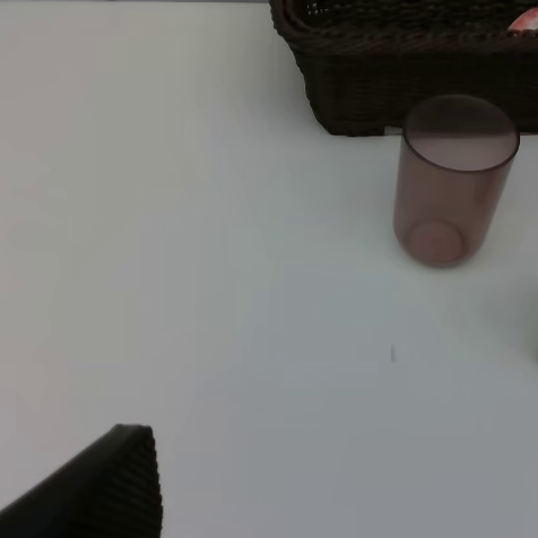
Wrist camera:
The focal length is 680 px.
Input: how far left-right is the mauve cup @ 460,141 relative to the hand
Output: Right by 0.057m
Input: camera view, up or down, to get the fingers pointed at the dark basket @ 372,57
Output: Up
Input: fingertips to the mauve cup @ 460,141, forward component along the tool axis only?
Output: 0.301m
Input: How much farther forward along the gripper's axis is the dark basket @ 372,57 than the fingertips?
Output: 0.369m
